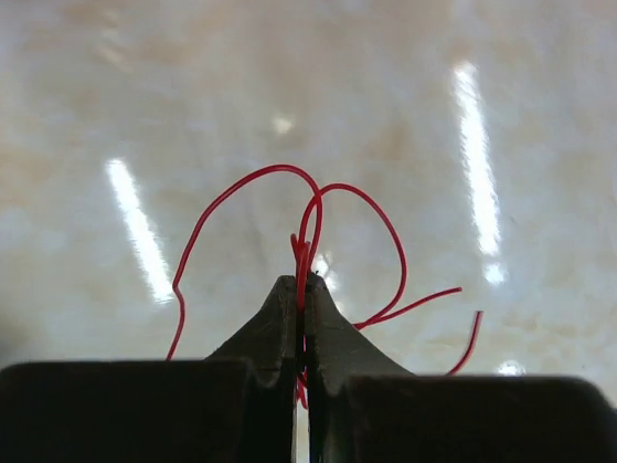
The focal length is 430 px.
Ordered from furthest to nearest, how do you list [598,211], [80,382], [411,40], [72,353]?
[72,353] > [598,211] > [411,40] > [80,382]

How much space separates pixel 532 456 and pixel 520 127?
20.6 cm

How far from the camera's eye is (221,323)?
23.4 cm

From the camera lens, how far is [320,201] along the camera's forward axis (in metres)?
0.215

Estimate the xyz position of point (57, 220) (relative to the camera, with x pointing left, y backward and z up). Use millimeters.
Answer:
(130, -219, 6)

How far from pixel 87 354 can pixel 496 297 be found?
22.7cm

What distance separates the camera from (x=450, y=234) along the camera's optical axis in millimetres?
220

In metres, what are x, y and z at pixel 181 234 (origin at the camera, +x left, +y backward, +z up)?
(0.065, -0.221, -0.002)

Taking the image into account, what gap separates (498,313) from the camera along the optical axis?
0.761 ft

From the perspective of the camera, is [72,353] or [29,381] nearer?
[29,381]

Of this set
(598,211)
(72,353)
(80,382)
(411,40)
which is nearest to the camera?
(80,382)

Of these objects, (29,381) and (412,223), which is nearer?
(29,381)

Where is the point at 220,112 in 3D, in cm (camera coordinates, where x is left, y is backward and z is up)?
(4.2, -20.5, 5.7)

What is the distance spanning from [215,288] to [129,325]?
5.4cm

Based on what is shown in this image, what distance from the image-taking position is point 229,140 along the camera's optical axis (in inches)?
8.20

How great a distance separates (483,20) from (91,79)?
0.602 ft

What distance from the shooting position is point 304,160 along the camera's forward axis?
21.1 centimetres

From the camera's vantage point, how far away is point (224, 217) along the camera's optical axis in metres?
0.218

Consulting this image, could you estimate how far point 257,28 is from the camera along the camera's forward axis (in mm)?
195

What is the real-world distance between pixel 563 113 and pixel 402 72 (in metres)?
0.079

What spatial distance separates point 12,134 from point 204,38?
107 mm

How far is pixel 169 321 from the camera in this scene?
9.22 inches

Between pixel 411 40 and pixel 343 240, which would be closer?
pixel 411 40
